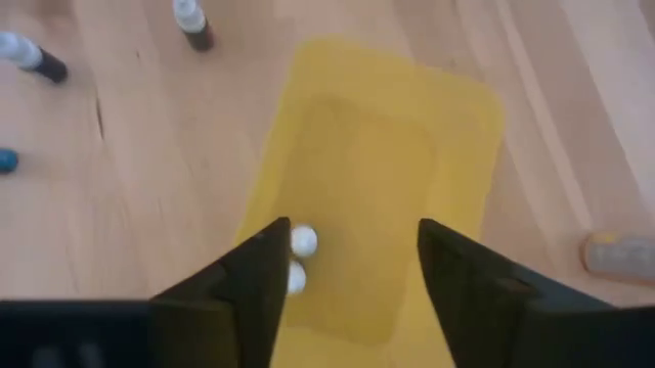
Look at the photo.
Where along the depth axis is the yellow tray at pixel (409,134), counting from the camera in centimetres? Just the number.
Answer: 24.9
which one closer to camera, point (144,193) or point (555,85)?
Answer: point (144,193)
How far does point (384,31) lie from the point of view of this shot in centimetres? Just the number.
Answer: 25.6
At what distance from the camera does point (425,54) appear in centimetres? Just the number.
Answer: 25.7
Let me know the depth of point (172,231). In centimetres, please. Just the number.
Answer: 22.7
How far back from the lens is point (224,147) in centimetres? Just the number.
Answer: 23.6
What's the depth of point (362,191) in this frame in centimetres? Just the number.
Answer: 24.1
